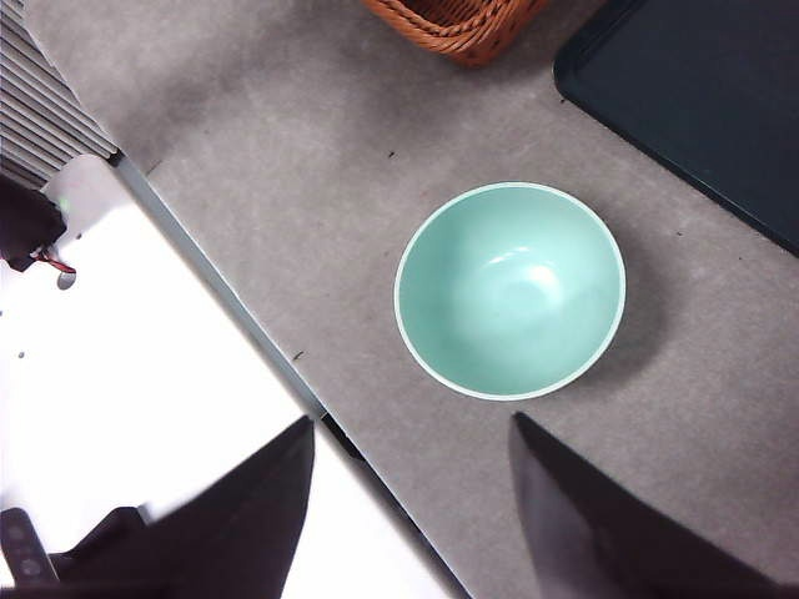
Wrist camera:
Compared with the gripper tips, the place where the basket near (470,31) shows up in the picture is higher.
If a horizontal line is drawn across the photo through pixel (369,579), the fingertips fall above it.
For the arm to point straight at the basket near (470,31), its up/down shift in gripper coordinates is 9.9 cm up.
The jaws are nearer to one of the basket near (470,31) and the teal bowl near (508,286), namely the teal bowl.
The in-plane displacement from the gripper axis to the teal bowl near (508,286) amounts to 6.1 cm to the right and 4.7 cm down.
